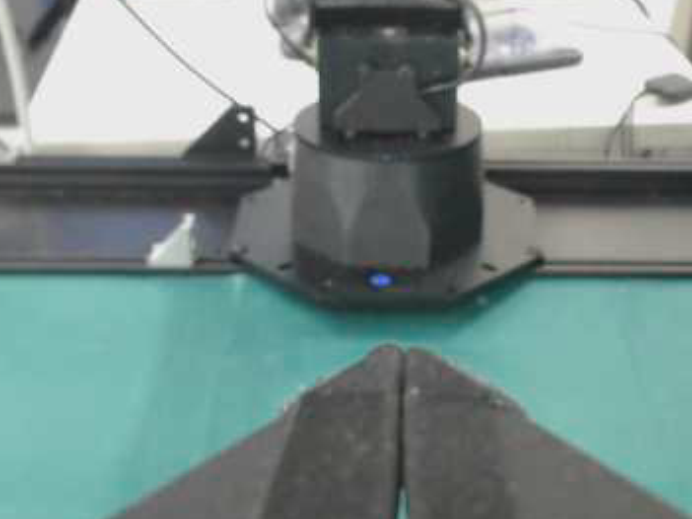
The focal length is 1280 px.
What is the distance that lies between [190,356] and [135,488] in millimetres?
125

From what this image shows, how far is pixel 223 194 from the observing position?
0.931 metres

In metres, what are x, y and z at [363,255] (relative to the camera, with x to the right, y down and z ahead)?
(0.011, -0.002, 0.783)

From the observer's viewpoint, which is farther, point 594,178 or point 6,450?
point 594,178

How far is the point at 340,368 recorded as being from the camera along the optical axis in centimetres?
71.9

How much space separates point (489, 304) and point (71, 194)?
330 millimetres

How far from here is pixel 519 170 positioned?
94.0 centimetres

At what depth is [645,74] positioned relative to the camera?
1179mm

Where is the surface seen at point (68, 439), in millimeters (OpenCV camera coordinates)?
(-142, 92, 660)

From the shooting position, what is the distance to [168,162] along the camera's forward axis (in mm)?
946

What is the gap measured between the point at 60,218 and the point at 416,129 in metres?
0.277

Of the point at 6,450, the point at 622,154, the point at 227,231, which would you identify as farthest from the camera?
the point at 622,154

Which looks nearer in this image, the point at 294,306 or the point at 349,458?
the point at 349,458

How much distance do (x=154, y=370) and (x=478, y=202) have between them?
23.2cm

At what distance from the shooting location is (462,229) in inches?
31.38

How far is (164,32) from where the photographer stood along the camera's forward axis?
1.285 meters

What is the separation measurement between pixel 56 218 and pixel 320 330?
0.245m

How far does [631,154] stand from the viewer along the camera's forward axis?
1081 mm

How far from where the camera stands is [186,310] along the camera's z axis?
0.778 meters

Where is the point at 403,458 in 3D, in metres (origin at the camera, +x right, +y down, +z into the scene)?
(0.006, 0.022, 0.138)

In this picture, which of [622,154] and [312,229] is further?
[622,154]

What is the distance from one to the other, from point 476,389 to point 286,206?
744mm

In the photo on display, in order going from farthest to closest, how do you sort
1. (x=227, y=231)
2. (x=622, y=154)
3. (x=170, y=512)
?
(x=622, y=154) > (x=227, y=231) > (x=170, y=512)
